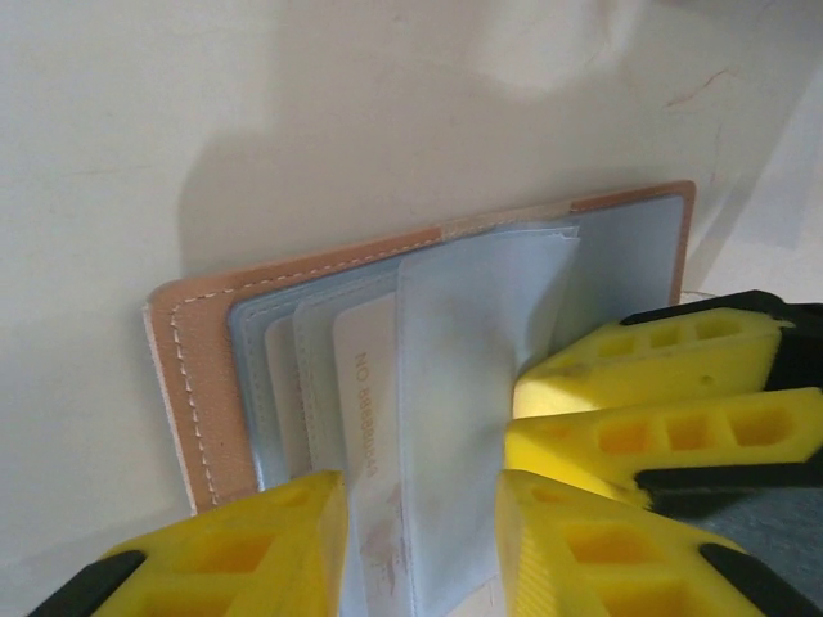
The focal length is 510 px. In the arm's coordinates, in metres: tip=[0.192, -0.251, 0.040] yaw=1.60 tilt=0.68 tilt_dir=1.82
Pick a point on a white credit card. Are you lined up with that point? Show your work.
White credit card: pixel (363, 387)
Going straight down, the gripper lands at: (368, 453)
Gap right in the image ≈ -0.001 m
Gap up in the image ≈ 0.015 m
Image right, in the arm's axes = (cos(yaw), sin(yaw)) = (cos(1.60), sin(1.60)) = (-0.029, 1.000)
Image up, in the arm's axes = (-sin(yaw), cos(yaw)) = (-1.000, -0.029)
Move = gap right × image right + gap up × image up = -0.001 × (-0.029, 1.000) + 0.015 × (-1.000, -0.029) = (-0.015, -0.001) m
Target = tip + move = (0.192, -0.251) + (-0.015, -0.001) = (0.177, -0.252) m
Length of the move = √((-0.015)² + (-0.001)²) = 0.015 m
Lined up (within 0.02 m)? 0.015 < 0.02, so yes
